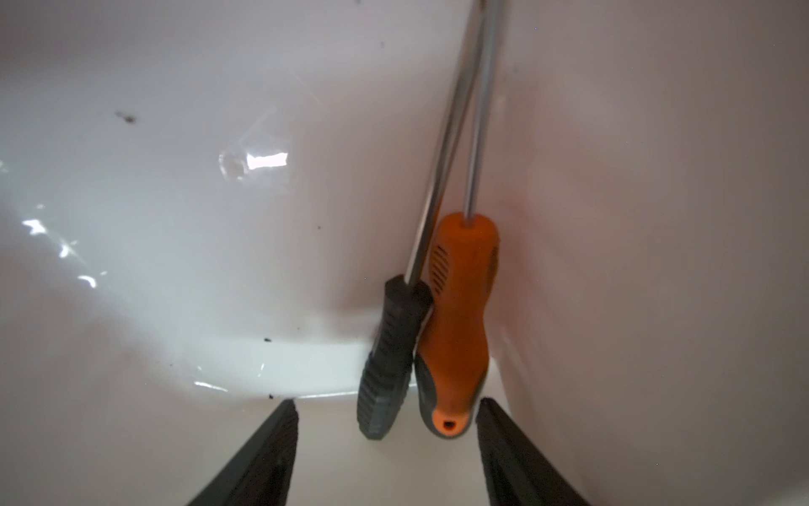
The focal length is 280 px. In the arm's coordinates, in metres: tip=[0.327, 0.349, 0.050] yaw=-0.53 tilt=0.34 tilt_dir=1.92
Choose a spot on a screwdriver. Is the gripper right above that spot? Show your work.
Screwdriver: pixel (453, 348)
Where the gripper would land: (405, 390)
Gap right in the image ~ 0.017 m
Gap up in the image ~ 0.020 m
Image right, in the arm's axes = (cos(yaw), sin(yaw)) = (cos(-0.53), sin(-0.53)) = (0.863, -0.506)
Image up, in the arm's axes = (-sin(yaw), cos(yaw)) = (0.506, 0.863)
Move = gap right * image right + gap up * image up = 0.017 * (0.863, -0.506) + 0.020 * (0.506, 0.863) = (0.025, 0.009) m
Target = tip + move = (0.327, 0.349) + (0.025, 0.009) = (0.352, 0.358) m
Length of the move = sqrt(0.025**2 + 0.009**2) = 0.027 m
Lined up (within 0.02 m)? 0.027 >= 0.02, so no
